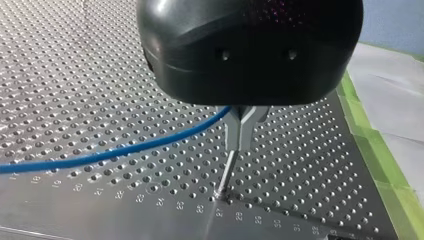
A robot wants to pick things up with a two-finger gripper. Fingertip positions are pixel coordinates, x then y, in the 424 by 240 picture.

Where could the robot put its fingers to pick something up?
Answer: [[125, 140], [137, 175]]

